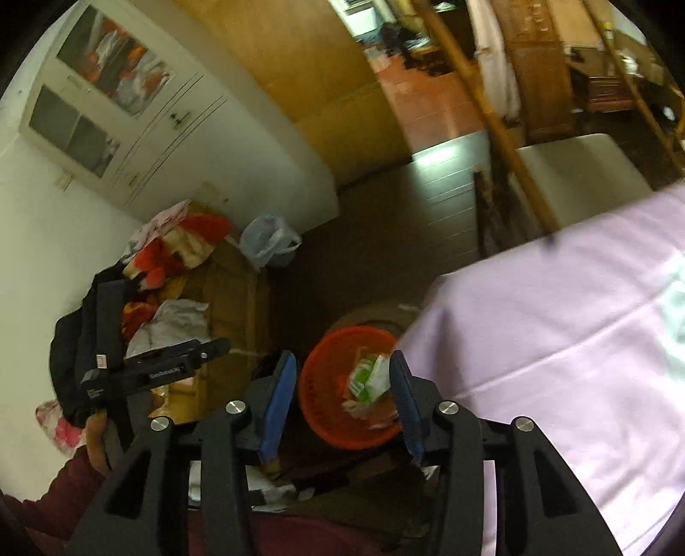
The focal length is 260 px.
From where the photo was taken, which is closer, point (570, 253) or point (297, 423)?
point (570, 253)

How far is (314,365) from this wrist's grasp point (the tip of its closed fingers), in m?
0.369

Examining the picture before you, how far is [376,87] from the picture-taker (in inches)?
41.49

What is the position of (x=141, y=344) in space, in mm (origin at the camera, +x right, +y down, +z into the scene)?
(-632, 163, 631)

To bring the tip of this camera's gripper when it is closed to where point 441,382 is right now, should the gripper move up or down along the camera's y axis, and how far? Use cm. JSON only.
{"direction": "down", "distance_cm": 3.7}

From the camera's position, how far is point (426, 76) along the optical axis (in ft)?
6.377

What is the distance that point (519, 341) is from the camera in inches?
6.31

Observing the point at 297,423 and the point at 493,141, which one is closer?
the point at 493,141

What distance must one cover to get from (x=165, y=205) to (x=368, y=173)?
118.6 cm

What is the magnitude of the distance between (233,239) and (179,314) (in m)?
0.547

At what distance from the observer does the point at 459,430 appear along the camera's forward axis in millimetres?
64

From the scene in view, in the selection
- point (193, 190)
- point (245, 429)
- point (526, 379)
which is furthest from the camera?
point (193, 190)

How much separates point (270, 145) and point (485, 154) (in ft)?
3.610

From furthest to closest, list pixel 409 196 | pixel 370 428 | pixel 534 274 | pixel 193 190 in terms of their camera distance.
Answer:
1. pixel 409 196
2. pixel 193 190
3. pixel 370 428
4. pixel 534 274

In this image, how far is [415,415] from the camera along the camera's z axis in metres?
0.078

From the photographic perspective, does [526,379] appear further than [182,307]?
No

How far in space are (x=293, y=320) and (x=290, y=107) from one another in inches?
43.16

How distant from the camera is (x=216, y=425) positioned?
0.214 ft

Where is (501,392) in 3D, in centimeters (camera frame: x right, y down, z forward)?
(10.7, 6.9, 14.7)

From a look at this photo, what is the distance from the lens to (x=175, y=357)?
184 mm

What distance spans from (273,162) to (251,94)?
34.2cm

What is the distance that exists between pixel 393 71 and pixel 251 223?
2.664 metres

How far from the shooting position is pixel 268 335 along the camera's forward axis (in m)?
1.250

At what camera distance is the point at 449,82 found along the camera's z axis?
1749 millimetres

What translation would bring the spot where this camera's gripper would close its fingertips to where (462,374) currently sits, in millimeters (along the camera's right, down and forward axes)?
(83, 22, 39)

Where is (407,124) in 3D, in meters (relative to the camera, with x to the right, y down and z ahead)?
(0.493, -1.306, 1.710)

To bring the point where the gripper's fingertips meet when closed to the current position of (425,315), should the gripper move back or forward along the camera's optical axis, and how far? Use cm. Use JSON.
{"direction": "forward", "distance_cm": 8.0}
